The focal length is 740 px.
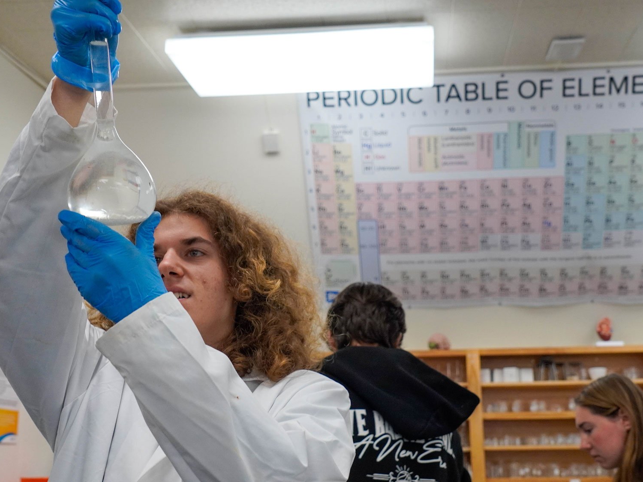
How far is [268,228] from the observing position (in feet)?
5.60

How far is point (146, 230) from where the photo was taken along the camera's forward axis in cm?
100

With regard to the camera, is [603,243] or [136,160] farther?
[603,243]

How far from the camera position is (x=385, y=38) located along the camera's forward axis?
10.8 feet

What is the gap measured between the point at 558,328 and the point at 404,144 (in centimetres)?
149

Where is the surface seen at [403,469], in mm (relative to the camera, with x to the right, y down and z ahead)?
(217, 605, 1964)

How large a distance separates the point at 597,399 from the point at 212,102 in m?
2.52

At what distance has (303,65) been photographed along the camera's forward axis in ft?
11.2

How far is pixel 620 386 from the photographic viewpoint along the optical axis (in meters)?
2.64

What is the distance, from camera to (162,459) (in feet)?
3.67

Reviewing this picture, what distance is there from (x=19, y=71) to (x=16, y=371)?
315 cm

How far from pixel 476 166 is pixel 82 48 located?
129 inches

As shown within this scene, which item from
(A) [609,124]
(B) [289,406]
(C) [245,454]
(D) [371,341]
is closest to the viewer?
(C) [245,454]

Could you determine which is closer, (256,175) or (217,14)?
(217,14)

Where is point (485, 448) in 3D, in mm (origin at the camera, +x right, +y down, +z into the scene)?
(904, 1151, 4119)

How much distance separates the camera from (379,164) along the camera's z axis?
410 cm

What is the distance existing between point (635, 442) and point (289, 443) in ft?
6.26

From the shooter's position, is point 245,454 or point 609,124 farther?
point 609,124

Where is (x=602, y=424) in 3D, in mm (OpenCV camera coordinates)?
(999, 652, 2654)

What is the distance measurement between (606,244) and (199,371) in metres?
3.76

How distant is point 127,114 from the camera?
4.18 metres

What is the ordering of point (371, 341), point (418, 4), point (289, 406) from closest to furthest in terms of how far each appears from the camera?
point (289, 406)
point (371, 341)
point (418, 4)

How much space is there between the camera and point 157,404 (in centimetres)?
89
